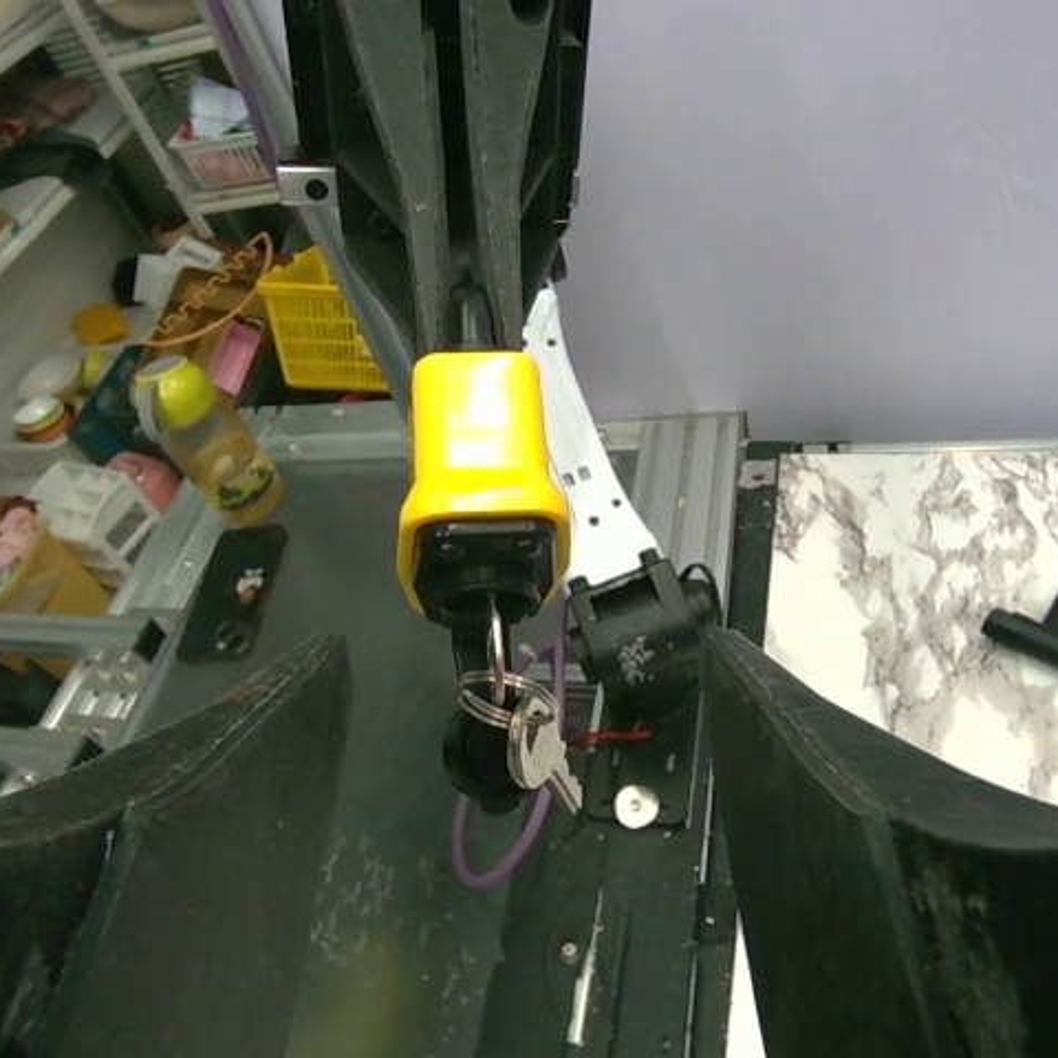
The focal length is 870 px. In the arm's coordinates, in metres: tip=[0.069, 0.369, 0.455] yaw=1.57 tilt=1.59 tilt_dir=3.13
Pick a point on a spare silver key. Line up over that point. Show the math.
Spare silver key: at (541, 748)
Spot straight below the gripper: (553, 706)
Offset right in the image ≈ -0.005 m
Offset up in the image ≈ -0.002 m
Image right, in the arm's axes = (cos(yaw), sin(yaw)) = (cos(1.57), sin(1.57)) = (0.001, 1.000)
Image up, in the arm's axes = (-sin(yaw), cos(yaw)) = (-1.000, 0.001)
Move = offset right · image right + offset up · image up = -0.005 · (0.001, 1.000) + (-0.002) · (-1.000, 0.001) = (0.002, -0.005) m
New position = tip + move = (0.069, 0.369) + (0.002, -0.005) = (0.071, 0.364) m
Distance to move = √(0.002² + (-0.005)²) = 0.005 m
Lined up before the move (within 0.02 m)? 0.005 < 0.02, so yes
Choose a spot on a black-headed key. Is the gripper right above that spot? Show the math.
Black-headed key: at (490, 629)
Spot straight below the gripper: (553, 706)
Offset right in the image ≈ -0.008 m
Offset up in the image ≈ 0.008 m
Image right, in the arm's axes = (cos(yaw), sin(yaw)) = (cos(1.57), sin(1.57)) = (0.001, 1.000)
Image up, in the arm's axes = (-sin(yaw), cos(yaw)) = (-1.000, 0.001)
Move = offset right · image right + offset up · image up = -0.008 · (0.001, 1.000) + 0.008 · (-1.000, 0.001) = (-0.008, -0.008) m
New position = tip + move = (0.069, 0.369) + (-0.008, -0.008) = (0.061, 0.361) m
Distance to move = √((-0.008)² + (-0.008)²) = 0.011 m
Lined up (within 0.02 m)? 0.011 < 0.02, so yes
